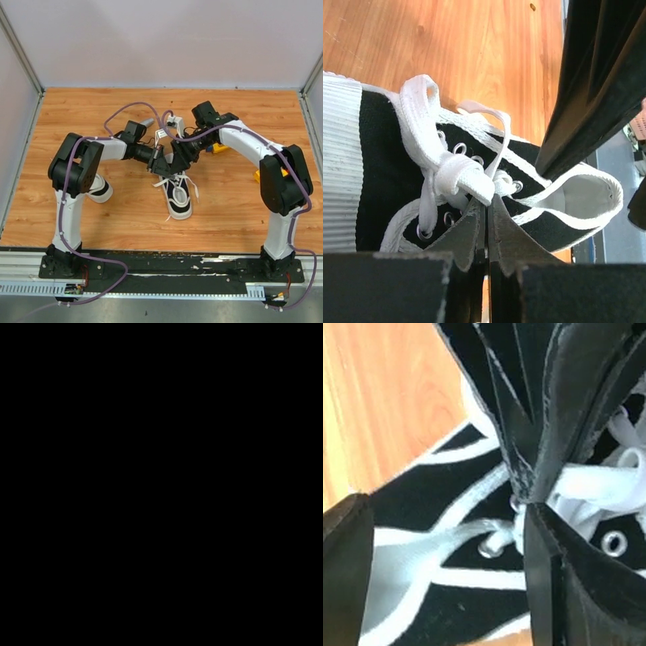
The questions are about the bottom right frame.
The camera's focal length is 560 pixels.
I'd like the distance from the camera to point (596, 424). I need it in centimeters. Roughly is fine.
About 16 centimeters.
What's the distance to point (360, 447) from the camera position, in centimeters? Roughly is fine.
About 30 centimeters.
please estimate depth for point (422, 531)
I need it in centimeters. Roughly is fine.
About 20 centimeters.
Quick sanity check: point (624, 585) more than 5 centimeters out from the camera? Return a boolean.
True
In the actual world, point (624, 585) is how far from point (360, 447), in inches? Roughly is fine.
About 9 inches.
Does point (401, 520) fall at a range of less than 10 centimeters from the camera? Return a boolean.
False
